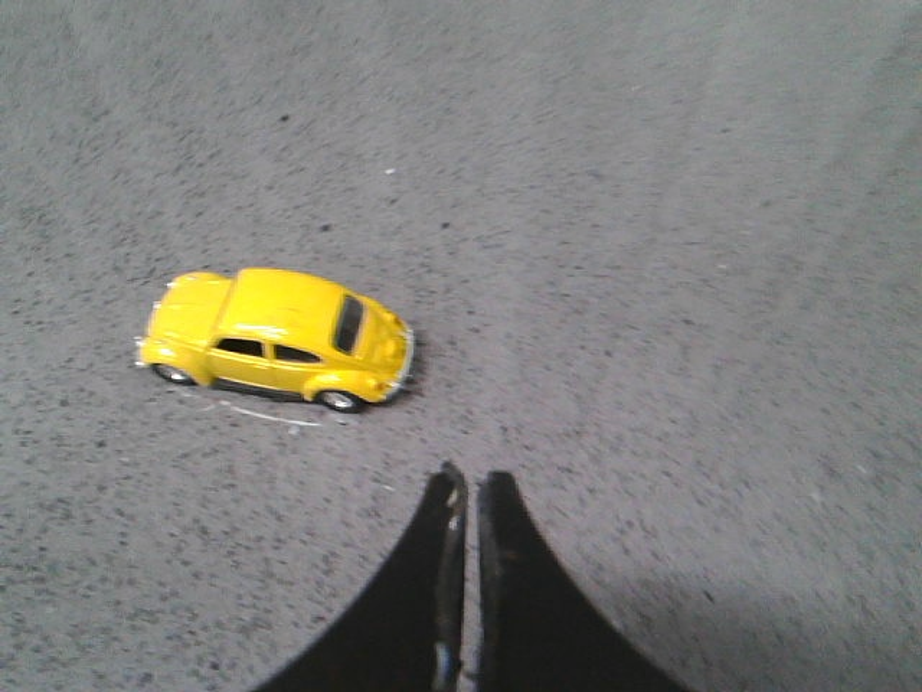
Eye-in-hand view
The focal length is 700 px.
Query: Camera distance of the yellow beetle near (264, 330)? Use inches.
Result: 10.5 in
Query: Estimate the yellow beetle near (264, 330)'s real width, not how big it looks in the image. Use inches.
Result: 1.9 in
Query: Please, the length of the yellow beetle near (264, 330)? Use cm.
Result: 10.7 cm
